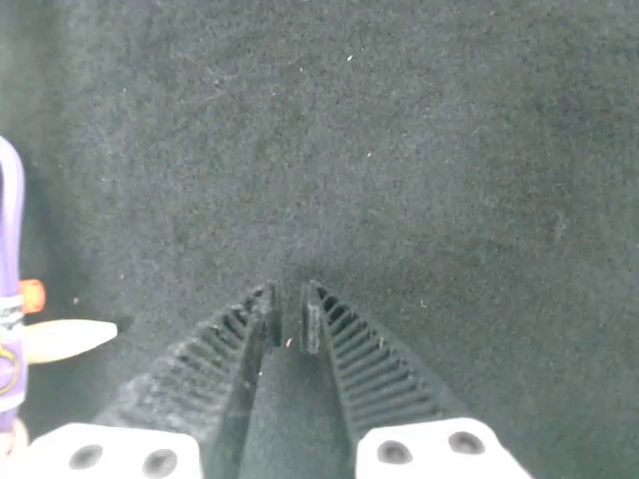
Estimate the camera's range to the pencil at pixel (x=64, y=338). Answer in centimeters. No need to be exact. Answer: 15
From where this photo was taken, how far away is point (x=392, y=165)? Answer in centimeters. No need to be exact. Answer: 16
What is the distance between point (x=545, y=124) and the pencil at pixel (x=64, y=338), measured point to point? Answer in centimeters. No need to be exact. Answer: 18
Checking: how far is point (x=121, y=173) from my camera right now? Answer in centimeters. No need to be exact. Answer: 16
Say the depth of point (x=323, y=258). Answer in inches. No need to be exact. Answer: 6
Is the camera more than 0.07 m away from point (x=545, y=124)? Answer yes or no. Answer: yes
